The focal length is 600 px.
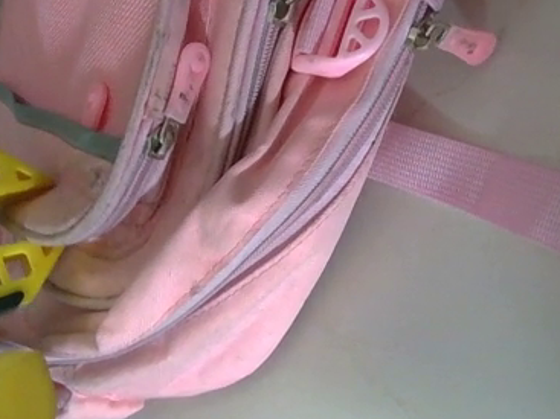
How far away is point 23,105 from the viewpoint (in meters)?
0.293

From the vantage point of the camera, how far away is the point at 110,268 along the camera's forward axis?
9.98 inches

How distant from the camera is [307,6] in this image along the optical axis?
202mm

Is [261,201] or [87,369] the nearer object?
[261,201]

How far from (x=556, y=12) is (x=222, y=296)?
160 millimetres

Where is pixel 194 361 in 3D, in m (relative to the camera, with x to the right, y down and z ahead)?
(-0.034, 0.061, 0.250)

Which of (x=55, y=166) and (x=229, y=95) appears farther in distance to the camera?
(x=55, y=166)

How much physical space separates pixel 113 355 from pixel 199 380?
1.45 inches

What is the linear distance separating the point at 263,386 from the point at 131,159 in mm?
131

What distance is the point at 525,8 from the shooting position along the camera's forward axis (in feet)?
0.688

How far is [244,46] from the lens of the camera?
20.8 centimetres

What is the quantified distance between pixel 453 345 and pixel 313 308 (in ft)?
0.235

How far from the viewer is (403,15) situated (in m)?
0.187

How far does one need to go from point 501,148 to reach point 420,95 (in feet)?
0.143

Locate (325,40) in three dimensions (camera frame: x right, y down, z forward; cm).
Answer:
(1.5, -5.6, 19.5)

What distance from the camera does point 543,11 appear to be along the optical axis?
0.671 ft

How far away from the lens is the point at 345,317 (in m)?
0.258

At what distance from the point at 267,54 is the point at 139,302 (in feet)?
0.335

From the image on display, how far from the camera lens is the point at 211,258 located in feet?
0.706

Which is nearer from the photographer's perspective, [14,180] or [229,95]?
[229,95]

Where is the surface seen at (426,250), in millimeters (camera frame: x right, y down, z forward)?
(58, 16, 232)
